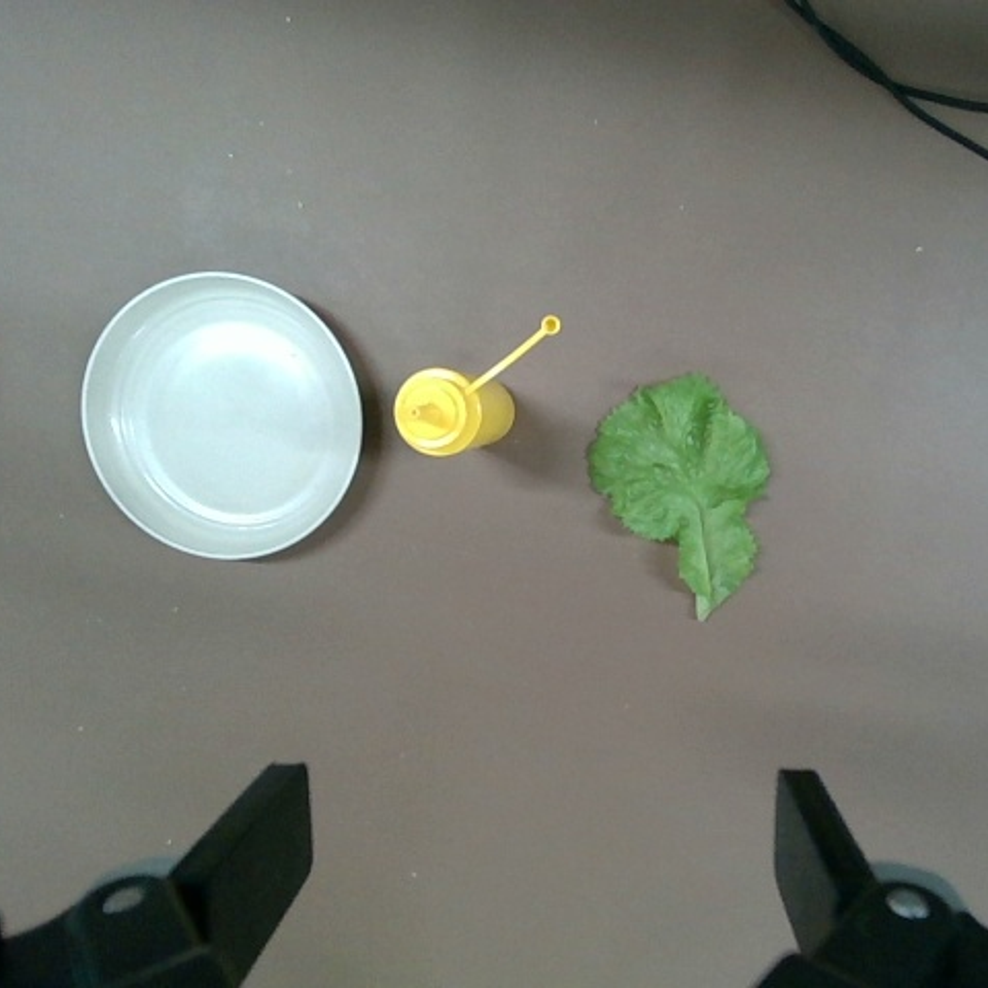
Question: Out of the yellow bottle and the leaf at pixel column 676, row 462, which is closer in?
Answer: the yellow bottle

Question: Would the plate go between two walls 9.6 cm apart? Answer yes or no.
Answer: no

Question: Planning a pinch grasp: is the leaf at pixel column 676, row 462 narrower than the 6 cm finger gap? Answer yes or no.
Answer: no

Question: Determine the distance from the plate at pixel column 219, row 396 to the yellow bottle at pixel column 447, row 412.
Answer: 24.5 cm

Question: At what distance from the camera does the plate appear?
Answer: 56.8 cm

